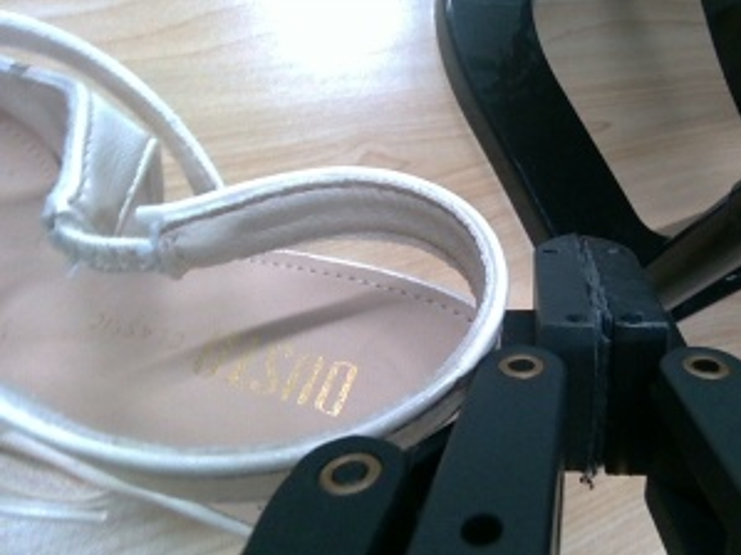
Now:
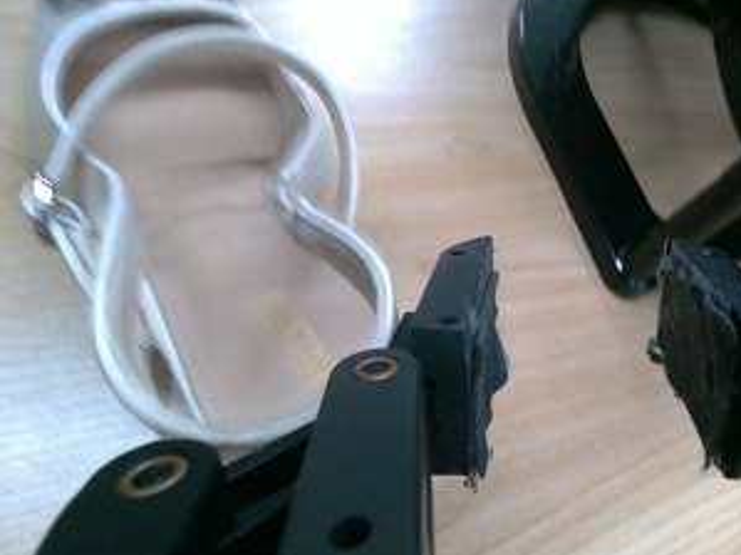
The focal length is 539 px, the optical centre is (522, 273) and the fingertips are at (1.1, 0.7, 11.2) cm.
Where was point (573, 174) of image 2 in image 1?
[528, 188]
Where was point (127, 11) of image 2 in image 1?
out of view
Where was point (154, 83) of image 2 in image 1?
out of view
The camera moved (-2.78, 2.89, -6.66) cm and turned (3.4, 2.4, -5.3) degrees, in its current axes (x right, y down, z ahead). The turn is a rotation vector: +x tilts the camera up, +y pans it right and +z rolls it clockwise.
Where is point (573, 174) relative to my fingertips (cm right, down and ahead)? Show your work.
In image 1: (528, 188)
Lens distortion: small
Without the rotation = (528, 188) rotated by (-3.4, -2.4, 5.3) degrees = (512, 220)
Parallax in x = 512 - 573 = -61 px
Pixels from centre = 512 - 522 = -10 px
Depth = (focal length * move right - pixels from centre * move ahead) / parallax = (539 * (-2.78) - (-10) * (-6.66)) / (-61) = (-1498.42 - 66.6) / (-61) = -1565.02 / (-61) = 25.7 cm
Right of the camera = (x - centre x) * depth / focal length = (573 - 522) * 25.7 / 539 = 2.4 cm
Down from the camera = (y - centre y) * depth / focal length = (174 - 273) * 25.7 / 539 = -4.7 cm
From the fingertips = (right, down, depth) - fingertips = (2.4, -4.7, 25.7) - (1.1, 0.7, 11.2) = (1.3, -5.4, 14.5) cm
Between the fingers? no
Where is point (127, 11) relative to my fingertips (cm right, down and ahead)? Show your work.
In image 1: out of view, so can't triangulate
Depth: about 16.4 cm
Right of the camera: about -12.2 cm
Down from the camera: about -8.1 cm
From the fingertips = (right, down, depth) - fingertips = (-12.2, -8.1, 16.4) - (1.1, 0.7, 11.2) = (-13.3, -8.8, 5.2) cm
Between the fingers? no
